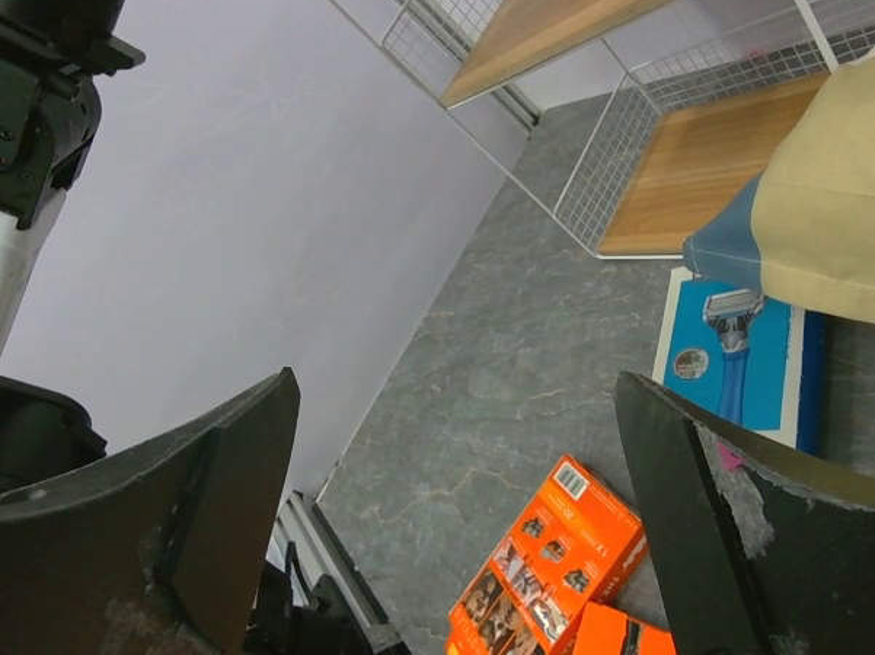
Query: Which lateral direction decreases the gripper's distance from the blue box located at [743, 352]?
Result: right
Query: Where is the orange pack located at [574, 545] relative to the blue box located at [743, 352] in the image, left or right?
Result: left
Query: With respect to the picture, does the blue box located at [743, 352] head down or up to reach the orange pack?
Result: down
